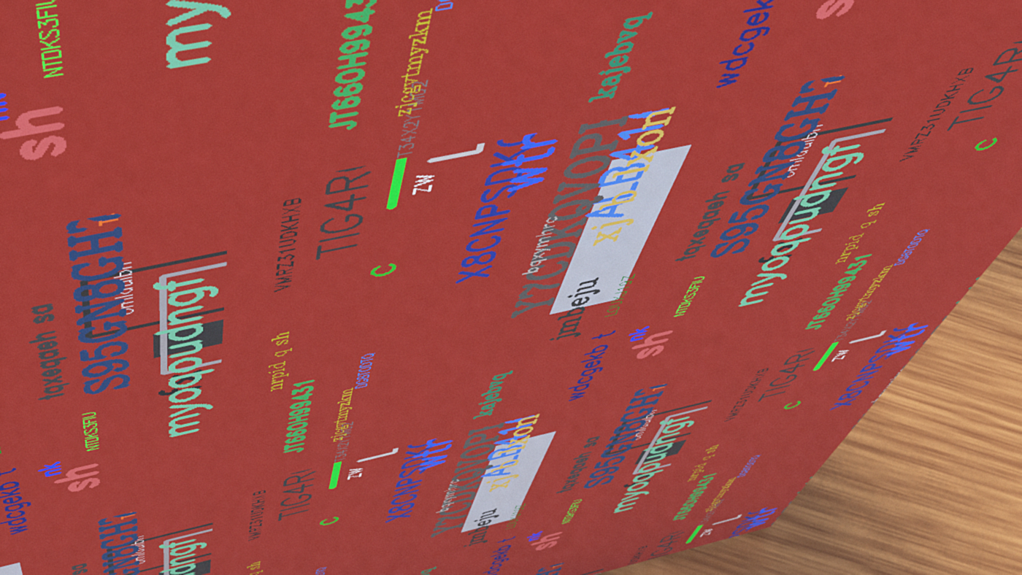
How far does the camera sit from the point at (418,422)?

29.3 centimetres

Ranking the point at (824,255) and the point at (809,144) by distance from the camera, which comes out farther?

The point at (824,255)

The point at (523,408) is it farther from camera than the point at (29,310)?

Yes

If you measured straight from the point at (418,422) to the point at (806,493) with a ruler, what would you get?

17.4 centimetres

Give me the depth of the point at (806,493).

43.8 centimetres

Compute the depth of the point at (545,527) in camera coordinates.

37.0 centimetres

